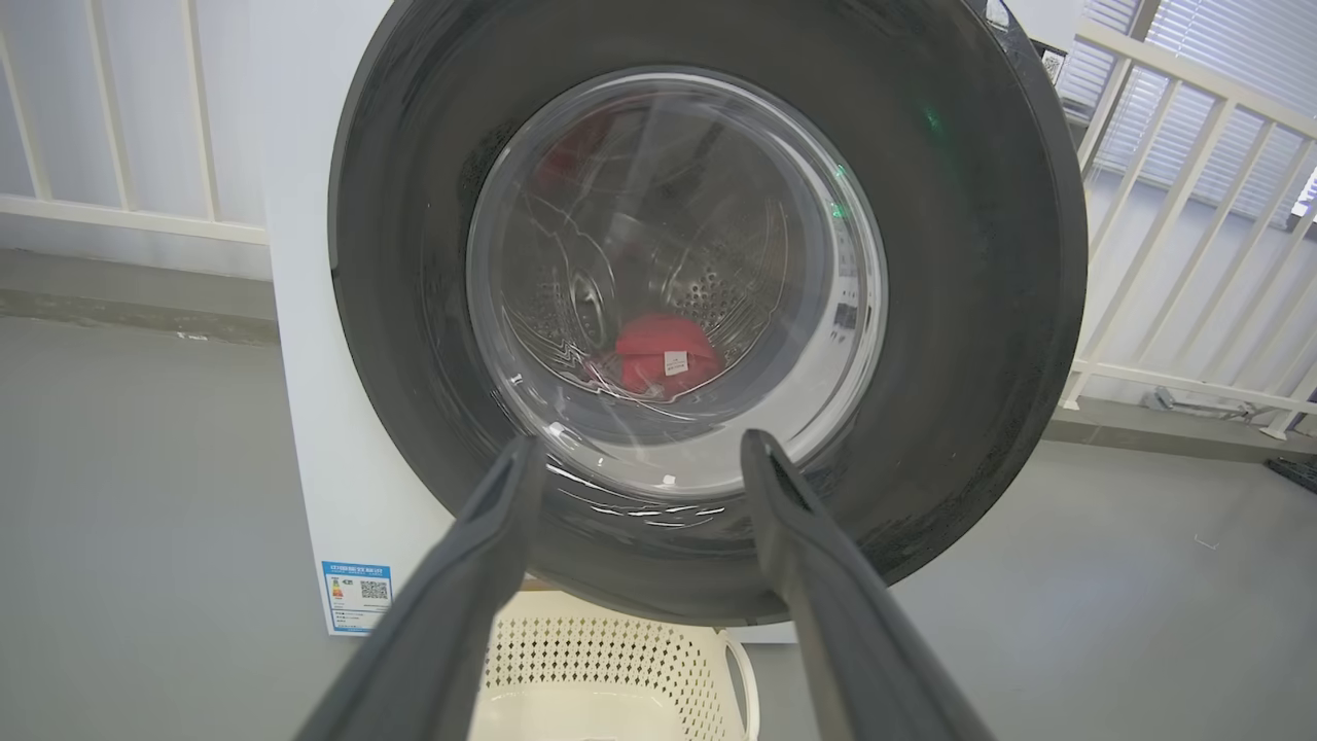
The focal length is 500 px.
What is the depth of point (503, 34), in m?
0.28
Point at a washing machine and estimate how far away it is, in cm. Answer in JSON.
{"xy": [670, 224], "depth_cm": 43.2}
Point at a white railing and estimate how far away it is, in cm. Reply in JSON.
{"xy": [1127, 368], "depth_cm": 124.6}
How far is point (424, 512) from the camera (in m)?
0.45
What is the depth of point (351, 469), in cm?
42.3
